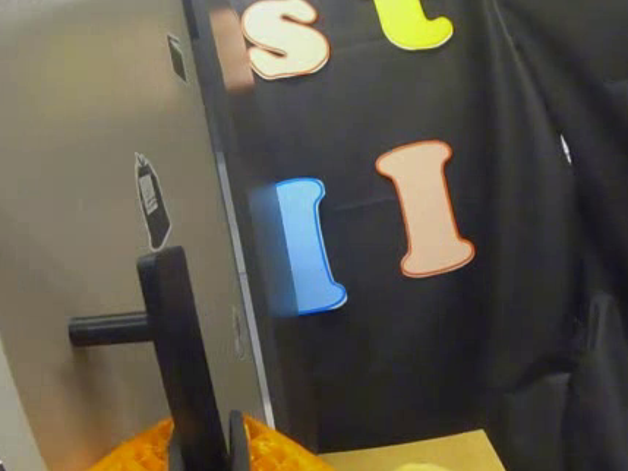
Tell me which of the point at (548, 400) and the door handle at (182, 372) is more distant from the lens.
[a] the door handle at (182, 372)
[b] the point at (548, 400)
b
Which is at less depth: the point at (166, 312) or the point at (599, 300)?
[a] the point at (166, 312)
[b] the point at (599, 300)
a
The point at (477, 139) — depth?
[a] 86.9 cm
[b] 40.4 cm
a
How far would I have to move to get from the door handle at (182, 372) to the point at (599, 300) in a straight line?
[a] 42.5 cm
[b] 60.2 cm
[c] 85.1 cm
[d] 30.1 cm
c
